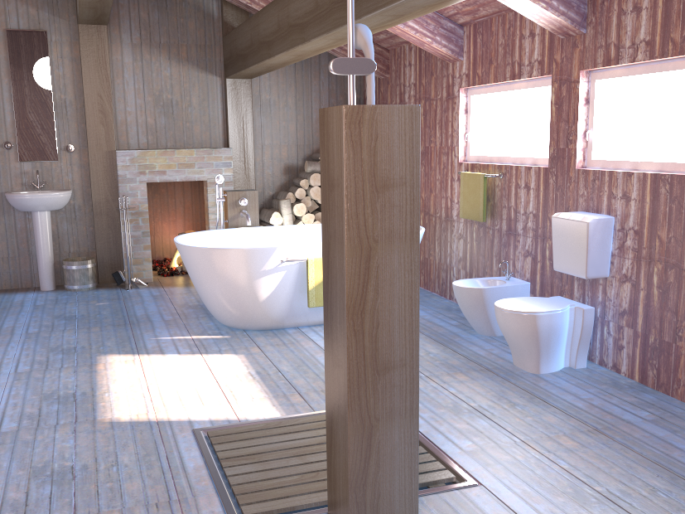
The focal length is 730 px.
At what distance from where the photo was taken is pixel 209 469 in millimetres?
3088

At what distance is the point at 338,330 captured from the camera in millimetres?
2441

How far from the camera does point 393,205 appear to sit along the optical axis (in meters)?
2.34

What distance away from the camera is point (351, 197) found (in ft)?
7.53

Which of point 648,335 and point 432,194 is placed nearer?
point 648,335

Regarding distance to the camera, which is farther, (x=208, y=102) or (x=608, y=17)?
(x=208, y=102)

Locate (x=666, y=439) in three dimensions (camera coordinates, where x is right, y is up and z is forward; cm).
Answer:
(148, -83, 335)

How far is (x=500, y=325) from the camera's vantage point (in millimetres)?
4343

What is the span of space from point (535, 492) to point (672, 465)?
675 millimetres

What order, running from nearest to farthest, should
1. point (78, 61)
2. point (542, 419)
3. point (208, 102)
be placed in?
point (542, 419)
point (78, 61)
point (208, 102)

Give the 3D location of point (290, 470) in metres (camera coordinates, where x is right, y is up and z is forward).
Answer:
(-0.22, -0.90, 3.06)

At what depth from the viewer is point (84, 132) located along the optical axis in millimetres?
7098

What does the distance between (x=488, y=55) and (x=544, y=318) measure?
2.24 metres

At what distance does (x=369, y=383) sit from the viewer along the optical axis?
7.91 ft

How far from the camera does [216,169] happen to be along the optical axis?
7.37m

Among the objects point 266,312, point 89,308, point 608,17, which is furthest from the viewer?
point 89,308

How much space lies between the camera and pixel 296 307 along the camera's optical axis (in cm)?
529

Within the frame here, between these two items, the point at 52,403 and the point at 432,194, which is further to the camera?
the point at 432,194

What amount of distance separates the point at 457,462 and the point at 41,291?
16.7ft

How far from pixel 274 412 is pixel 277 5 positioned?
306 cm

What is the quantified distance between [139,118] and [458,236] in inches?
134

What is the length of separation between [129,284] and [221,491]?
4.52 meters

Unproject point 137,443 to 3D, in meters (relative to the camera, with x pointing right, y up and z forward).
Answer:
(-0.95, -0.87, 3.39)
